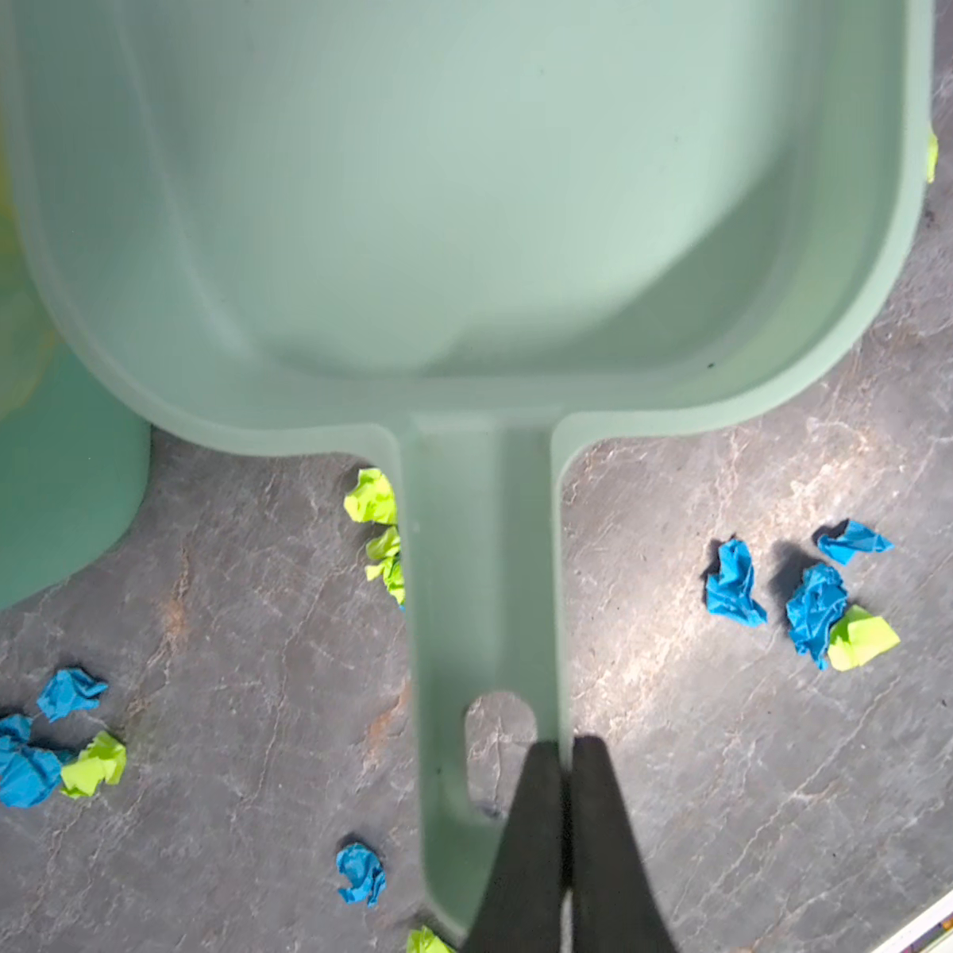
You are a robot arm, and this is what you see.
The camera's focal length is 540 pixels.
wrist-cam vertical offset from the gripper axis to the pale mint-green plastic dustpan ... up: 78 mm
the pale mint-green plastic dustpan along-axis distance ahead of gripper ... 56 mm
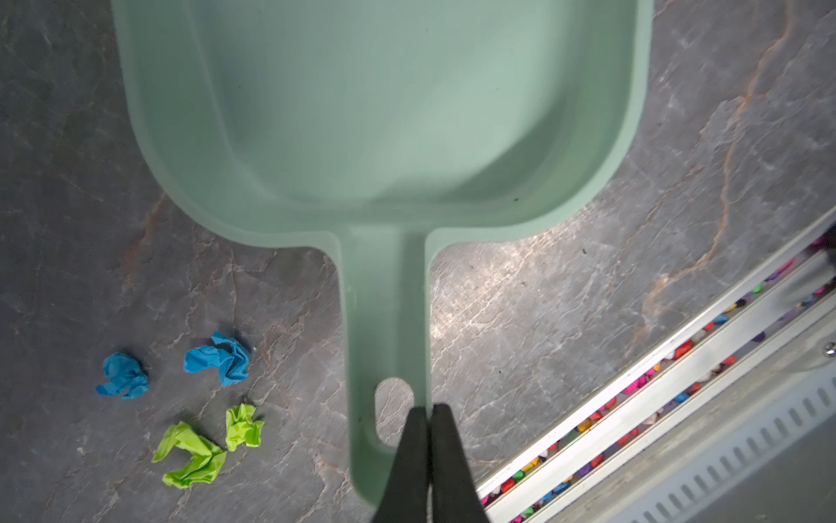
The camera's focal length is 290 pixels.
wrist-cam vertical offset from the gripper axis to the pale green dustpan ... up: 77 mm
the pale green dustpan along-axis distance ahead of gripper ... 59 mm
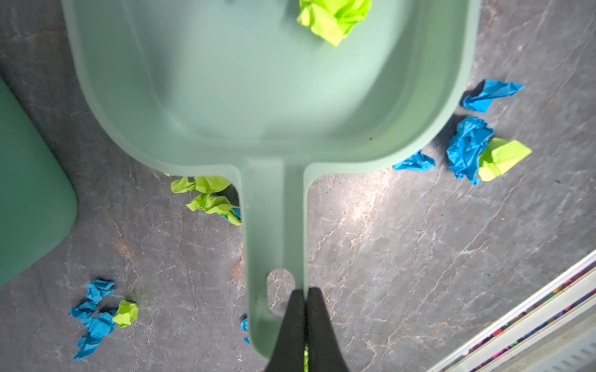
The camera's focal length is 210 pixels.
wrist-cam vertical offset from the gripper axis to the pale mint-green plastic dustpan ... up: 79 mm
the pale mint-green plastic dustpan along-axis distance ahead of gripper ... 56 mm
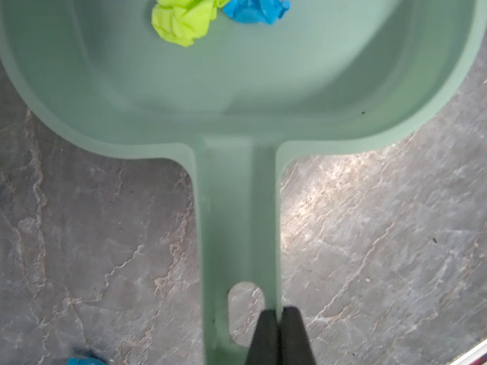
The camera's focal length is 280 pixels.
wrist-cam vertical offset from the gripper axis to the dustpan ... up: 67 mm
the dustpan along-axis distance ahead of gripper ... 51 mm
